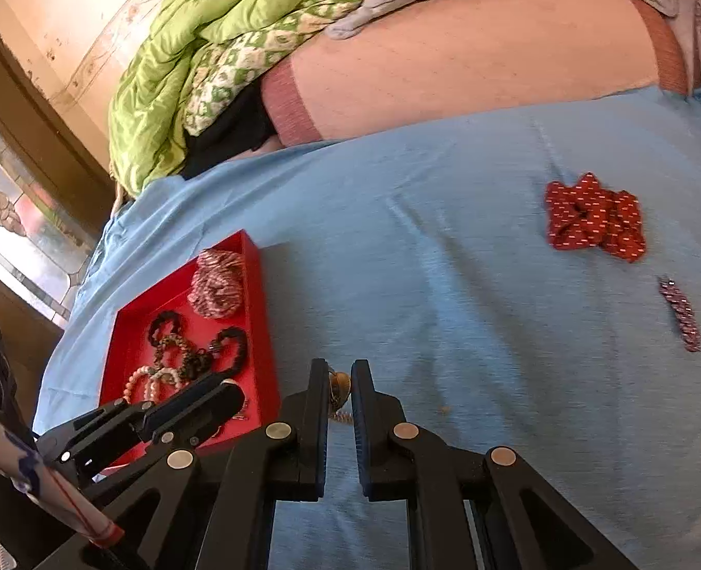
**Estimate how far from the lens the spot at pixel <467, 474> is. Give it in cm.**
6.3 cm

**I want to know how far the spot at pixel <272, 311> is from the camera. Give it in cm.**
30.1 cm

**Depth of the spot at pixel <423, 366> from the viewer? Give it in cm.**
21.1 cm

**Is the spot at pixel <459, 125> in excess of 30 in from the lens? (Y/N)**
N

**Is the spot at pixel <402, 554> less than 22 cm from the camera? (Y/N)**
Y

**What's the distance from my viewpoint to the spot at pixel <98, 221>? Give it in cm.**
91.2 cm

